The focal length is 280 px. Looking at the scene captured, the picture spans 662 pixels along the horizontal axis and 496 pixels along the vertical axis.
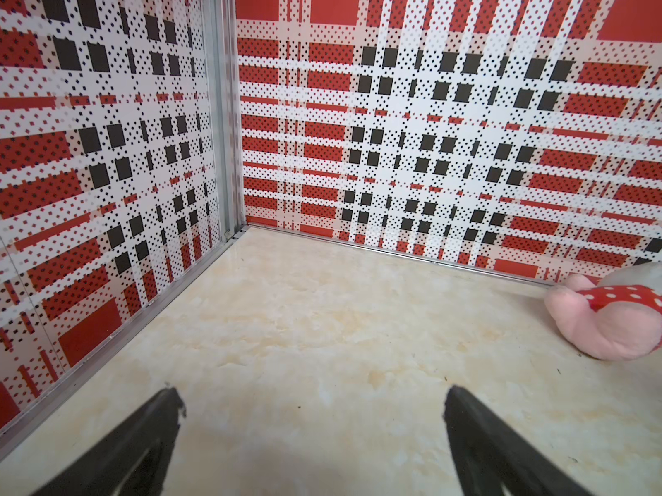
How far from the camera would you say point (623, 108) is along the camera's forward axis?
1.301 ft

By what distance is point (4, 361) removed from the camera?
0.713ft

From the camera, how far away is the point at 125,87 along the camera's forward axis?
0.28m

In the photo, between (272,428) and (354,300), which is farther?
(354,300)

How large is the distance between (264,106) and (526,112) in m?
0.39

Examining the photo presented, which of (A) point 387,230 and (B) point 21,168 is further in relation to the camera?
(A) point 387,230

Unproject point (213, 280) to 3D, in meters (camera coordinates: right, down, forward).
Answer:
(-0.159, 0.041, 0.365)

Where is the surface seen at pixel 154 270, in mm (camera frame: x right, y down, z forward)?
(-250, 29, 375)

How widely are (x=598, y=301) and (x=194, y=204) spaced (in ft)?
1.76

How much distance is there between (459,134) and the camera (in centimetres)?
43.9

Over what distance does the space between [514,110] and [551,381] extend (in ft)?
1.09

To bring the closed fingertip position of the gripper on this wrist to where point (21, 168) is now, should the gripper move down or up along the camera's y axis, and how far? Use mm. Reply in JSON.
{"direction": "up", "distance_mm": 110}

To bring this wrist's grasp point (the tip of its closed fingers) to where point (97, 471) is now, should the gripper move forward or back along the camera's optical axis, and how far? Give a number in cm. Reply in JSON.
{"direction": "back", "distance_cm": 3.7}

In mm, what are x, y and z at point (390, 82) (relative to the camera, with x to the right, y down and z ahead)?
(86, -229, 418)

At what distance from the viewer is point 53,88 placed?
218 millimetres

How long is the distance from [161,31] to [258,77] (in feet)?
0.48

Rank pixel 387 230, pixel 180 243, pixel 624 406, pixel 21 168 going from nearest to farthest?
1. pixel 21 168
2. pixel 624 406
3. pixel 180 243
4. pixel 387 230

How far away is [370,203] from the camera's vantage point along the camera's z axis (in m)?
0.51

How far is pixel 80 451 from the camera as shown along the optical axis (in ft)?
0.61

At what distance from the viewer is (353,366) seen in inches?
10.99

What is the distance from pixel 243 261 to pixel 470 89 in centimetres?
40.0

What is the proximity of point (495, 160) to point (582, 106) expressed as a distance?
0.11 metres

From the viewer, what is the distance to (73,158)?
243 mm

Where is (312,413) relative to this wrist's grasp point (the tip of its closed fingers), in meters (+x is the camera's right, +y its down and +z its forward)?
(-0.009, 0.080, 0.139)

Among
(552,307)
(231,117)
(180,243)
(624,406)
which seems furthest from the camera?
(231,117)

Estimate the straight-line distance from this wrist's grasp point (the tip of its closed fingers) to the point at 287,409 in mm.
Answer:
161
